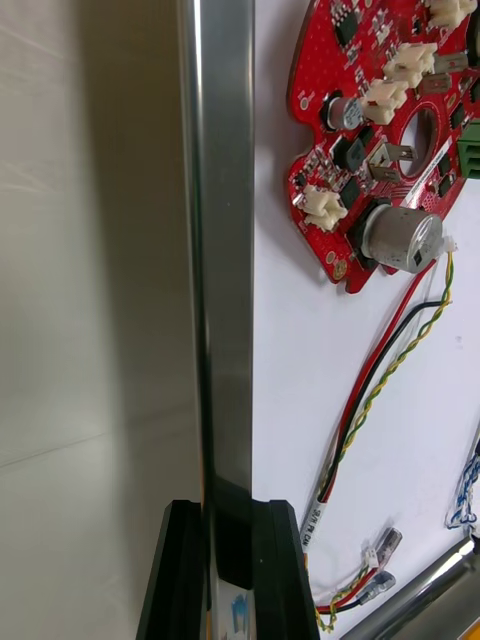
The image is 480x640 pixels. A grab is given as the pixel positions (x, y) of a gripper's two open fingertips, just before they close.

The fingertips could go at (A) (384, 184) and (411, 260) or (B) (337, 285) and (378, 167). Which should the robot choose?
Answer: A

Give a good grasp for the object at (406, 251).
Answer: [[370, 288], [407, 179]]

